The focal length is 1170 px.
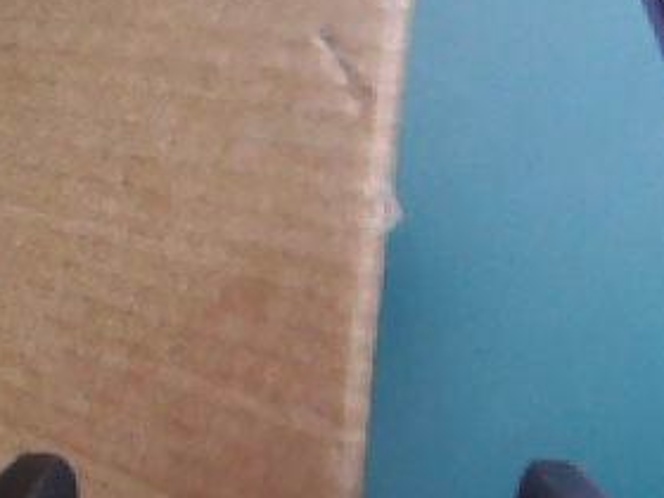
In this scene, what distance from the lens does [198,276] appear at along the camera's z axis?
0.140 m

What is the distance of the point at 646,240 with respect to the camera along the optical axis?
20.6 cm

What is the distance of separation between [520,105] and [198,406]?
0.090 meters

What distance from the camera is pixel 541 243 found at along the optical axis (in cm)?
20.6

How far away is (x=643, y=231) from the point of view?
206mm

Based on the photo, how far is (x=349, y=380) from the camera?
12.0cm

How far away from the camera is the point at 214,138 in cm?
13.6

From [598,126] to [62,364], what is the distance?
0.099m

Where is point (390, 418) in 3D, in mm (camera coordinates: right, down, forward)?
(10, 30, 210)

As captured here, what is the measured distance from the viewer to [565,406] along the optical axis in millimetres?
210

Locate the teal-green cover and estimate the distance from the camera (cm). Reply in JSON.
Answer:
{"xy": [522, 193], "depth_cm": 20.5}

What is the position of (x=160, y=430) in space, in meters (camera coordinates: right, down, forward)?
(-0.022, 0.023, 0.148)

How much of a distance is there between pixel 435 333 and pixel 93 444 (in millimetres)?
70

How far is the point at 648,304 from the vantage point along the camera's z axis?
0.208 metres
